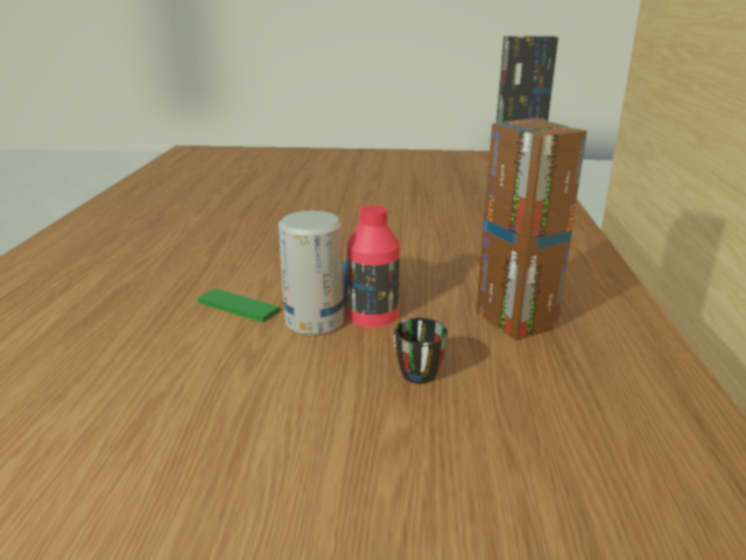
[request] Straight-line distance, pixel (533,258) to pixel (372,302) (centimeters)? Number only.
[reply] 17.6
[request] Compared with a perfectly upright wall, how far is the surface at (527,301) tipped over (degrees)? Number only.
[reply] 0
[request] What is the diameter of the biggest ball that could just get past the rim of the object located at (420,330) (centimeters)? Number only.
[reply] 4.5
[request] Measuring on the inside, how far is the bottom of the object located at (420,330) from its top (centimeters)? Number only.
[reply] 4.4
